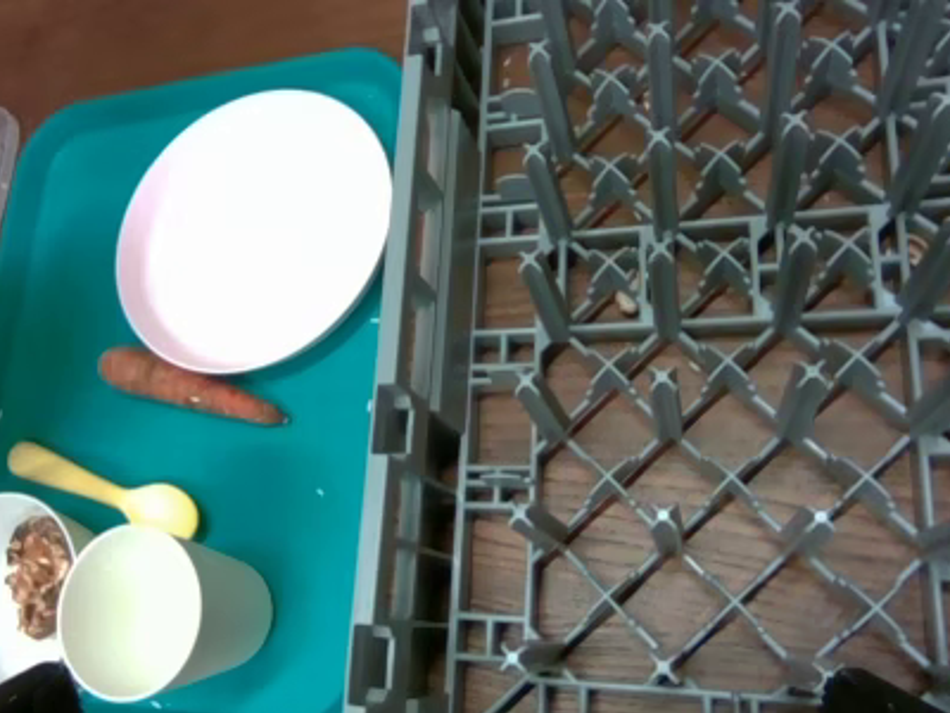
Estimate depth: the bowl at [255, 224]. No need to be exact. 48 cm
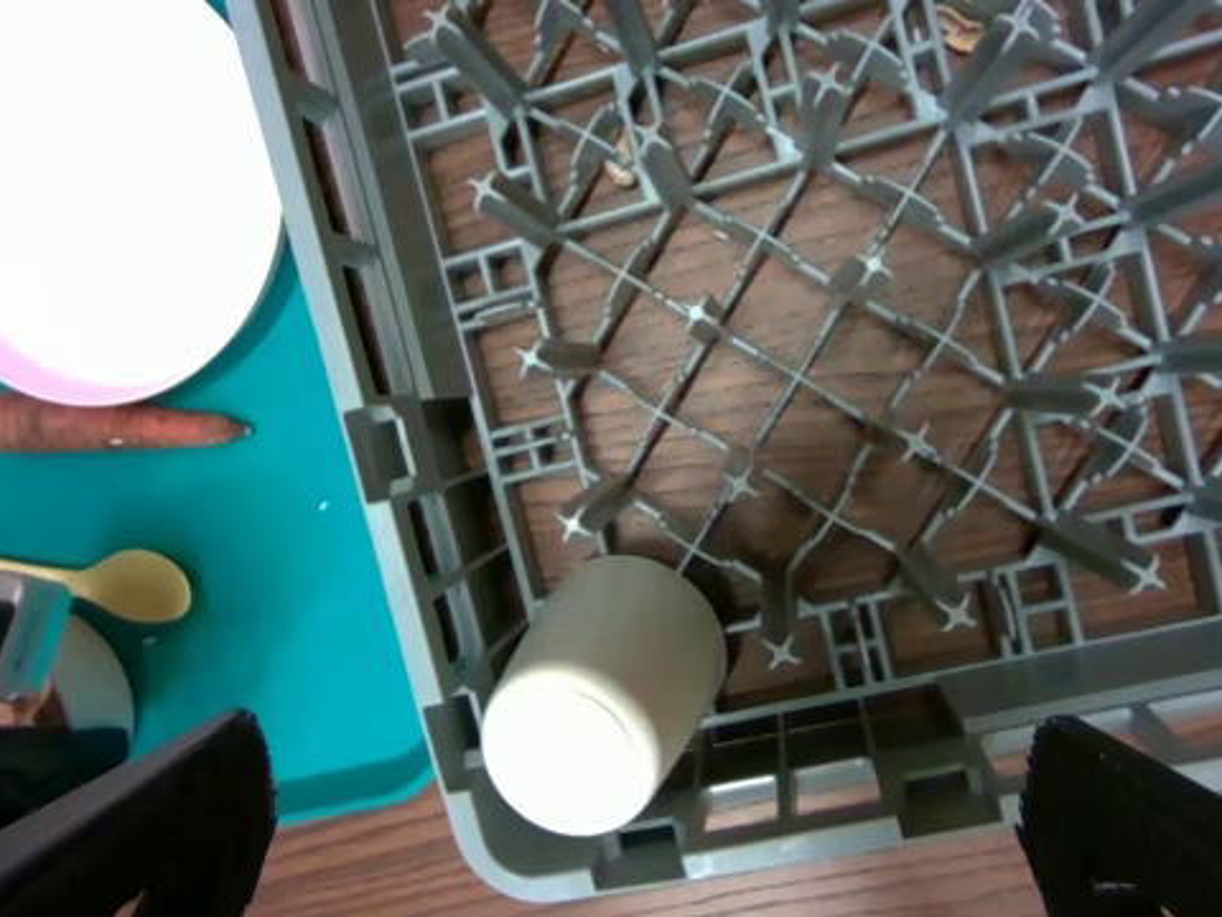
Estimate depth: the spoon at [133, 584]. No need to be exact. 37 cm
